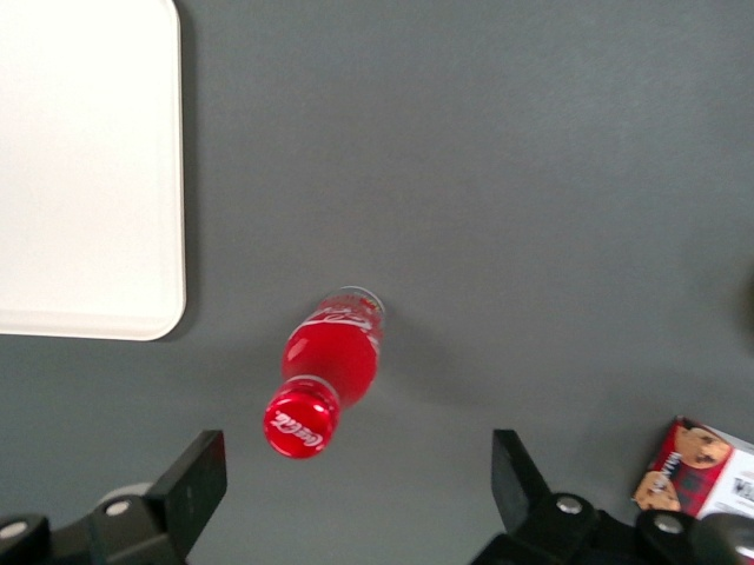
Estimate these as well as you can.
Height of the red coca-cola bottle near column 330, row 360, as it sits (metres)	0.17
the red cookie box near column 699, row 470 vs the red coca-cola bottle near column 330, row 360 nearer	red coca-cola bottle
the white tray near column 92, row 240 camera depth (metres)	0.35
